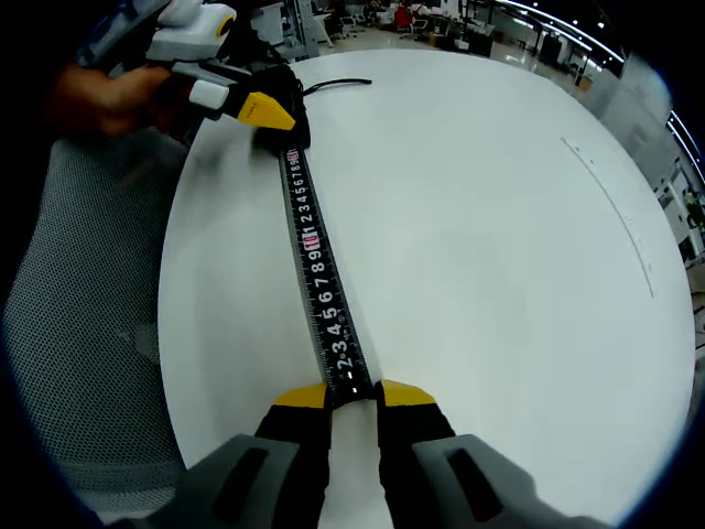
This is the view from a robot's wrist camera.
[request] Work out how far point [358, 360] is from the camera's viewpoint.
[reply] 11.7 cm
[request] Work out how far the blade at [313, 252] is from the camera's viewpoint.
[reply] 14.8 cm
[request] Work out how far point [292, 207] is from the camera's viewpoint.
[reply] 16.8 cm
[request] Work out how far point [227, 349] is from the camera's viewpoint.
[reply] 14.0 cm
